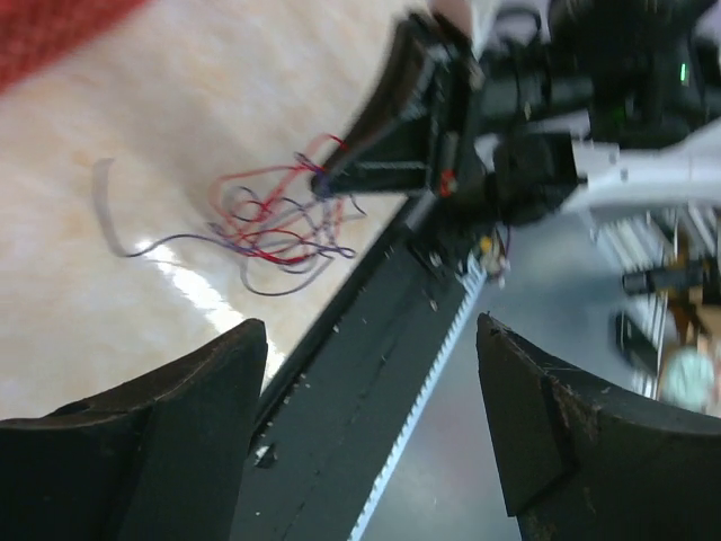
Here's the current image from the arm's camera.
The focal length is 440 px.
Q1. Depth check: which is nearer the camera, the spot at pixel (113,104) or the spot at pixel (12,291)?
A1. the spot at pixel (12,291)

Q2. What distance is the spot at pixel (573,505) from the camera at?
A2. approx. 7.7 centimetres

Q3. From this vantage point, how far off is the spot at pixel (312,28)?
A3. approx. 45.2 centimetres

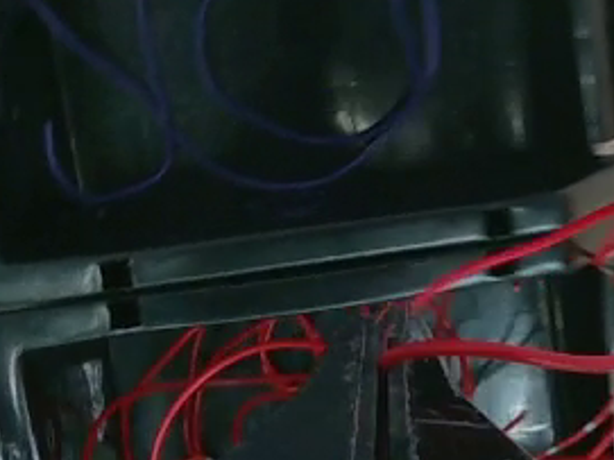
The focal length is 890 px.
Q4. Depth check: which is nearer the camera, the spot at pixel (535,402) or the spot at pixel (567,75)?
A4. the spot at pixel (567,75)

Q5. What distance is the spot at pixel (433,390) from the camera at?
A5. approx. 10.5 centimetres

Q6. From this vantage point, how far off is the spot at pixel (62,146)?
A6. approx. 26.5 centimetres

